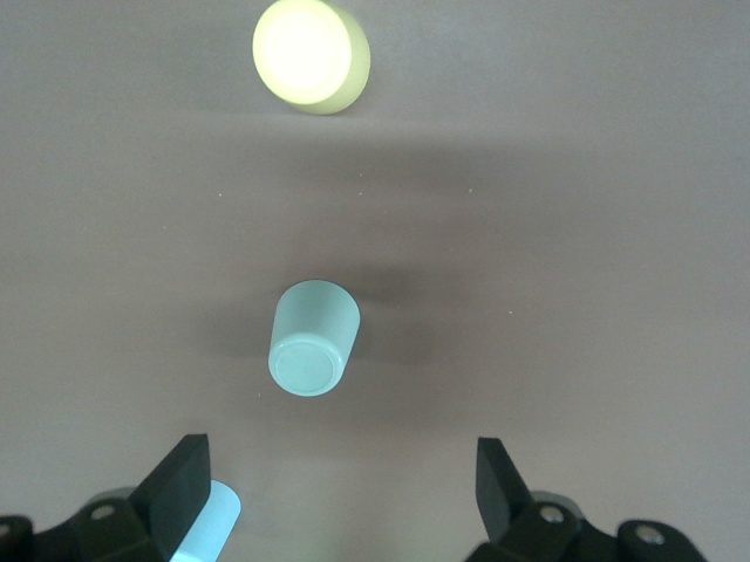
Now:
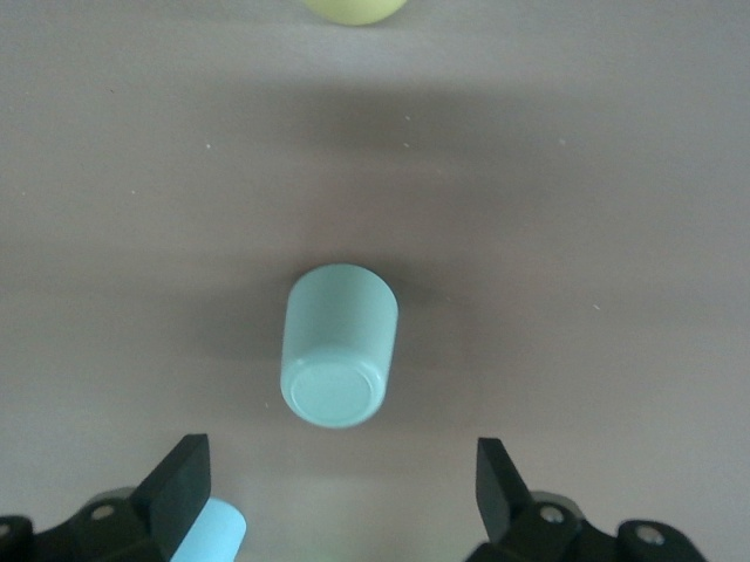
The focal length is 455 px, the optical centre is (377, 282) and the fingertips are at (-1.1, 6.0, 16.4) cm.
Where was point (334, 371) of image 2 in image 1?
[307, 352]
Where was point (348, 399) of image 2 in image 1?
[317, 374]
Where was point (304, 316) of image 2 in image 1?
[287, 315]
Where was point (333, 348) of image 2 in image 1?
[306, 335]
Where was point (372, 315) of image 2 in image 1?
[337, 314]
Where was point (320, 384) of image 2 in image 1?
[296, 362]
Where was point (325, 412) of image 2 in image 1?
[300, 384]
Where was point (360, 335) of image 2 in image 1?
[327, 327]
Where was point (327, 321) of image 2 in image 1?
[303, 316]
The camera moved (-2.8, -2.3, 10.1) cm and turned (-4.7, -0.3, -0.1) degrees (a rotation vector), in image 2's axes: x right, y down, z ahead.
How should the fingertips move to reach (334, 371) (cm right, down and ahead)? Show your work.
In image 1: (307, 352)
Lens distortion: small
Corrected for the turn = (307, 352) rotated by (4.7, 0.3, 0.1) degrees = (310, 314)
Disparity in y = 314 - 371 = -57 px
Pixels from centre = 314 - 282 = 32 px
Depth = (focal length * move down - pixels from centre * move ahead) / disparity = (455 * (-2.3) - 32 * 10.1) / (-57) = (-1046.5 - 323.2) / (-57) = -1369.7 / (-57) = 24.0 cm
Right of the camera = (x - centre x) * depth / focal length = (334 - 377) * 24.0 / 455 = -2.3 cm
Down from the camera = (y - centre y) * depth / focal length = (371 - 282) * 24.0 / 455 = 4.7 cm
Offset = (right, down, depth) - fingertips = (-2.3, 4.7, 24.0) - (-1.1, 6.0, 16.4) = (-1.2, -1.3, 7.6) cm
Is that point where the fingertips would close? no
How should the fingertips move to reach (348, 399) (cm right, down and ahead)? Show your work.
In image 1: (317, 374)
Lens distortion: small
Corrected for the turn = (317, 374) rotated by (4.7, 0.3, 0.1) degrees = (320, 336)
Disparity in y = 336 - 399 = -63 px
Pixels from centre = 336 - 282 = 54 px
Depth = (focal length * move down - pixels from centre * move ahead) / disparity = (455 * (-2.3) - 54 * 10.1) / (-63) = (-1046.5 - 545.4) / (-63) = -1591.9 / (-63) = 25.3 cm
Right of the camera = (x - centre x) * depth / focal length = (348 - 377) * 25.3 / 455 = -1.6 cm
Down from the camera = (y - centre y) * depth / focal length = (399 - 282) * 25.3 / 455 = 6.5 cm
Offset = (right, down, depth) - fingertips = (-1.6, 6.5, 25.3) - (-1.1, 6.0, 16.4) = (-0.5, 0.5, 8.9) cm
Is that point where the fingertips would close? no
